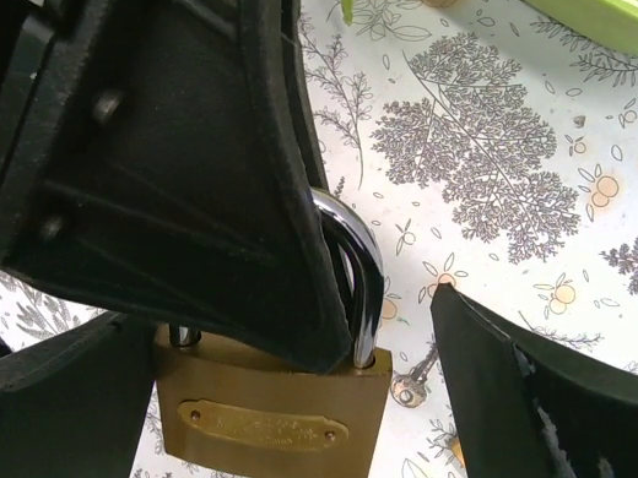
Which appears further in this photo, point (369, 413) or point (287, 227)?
point (369, 413)

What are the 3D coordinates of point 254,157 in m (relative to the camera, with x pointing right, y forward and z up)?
(-0.012, 0.088, 0.015)

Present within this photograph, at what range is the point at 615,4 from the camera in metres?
0.179

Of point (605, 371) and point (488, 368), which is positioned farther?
point (488, 368)

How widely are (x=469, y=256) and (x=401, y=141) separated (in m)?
0.074

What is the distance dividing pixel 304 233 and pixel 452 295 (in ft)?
0.198

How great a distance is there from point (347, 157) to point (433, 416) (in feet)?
0.500

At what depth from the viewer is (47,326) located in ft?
1.013

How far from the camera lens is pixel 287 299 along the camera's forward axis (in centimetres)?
10.9

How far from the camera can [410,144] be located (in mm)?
270

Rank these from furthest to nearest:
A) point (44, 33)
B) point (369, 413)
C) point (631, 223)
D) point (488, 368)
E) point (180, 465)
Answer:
point (180, 465) > point (631, 223) > point (369, 413) > point (488, 368) > point (44, 33)

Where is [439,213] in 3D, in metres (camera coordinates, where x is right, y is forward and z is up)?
(0.066, 0.267, 0.014)

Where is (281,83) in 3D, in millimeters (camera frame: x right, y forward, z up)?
(-6, 80, 26)

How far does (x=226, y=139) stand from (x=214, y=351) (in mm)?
65

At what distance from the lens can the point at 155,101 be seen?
0.271ft

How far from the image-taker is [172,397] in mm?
138

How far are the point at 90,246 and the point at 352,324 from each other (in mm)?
64

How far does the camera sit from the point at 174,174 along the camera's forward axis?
90mm

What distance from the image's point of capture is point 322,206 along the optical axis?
10.7cm

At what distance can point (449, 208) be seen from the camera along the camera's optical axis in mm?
266

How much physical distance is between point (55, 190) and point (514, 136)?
23.8 cm

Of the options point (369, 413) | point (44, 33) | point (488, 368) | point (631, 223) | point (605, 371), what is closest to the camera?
point (44, 33)

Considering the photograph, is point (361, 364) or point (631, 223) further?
point (631, 223)
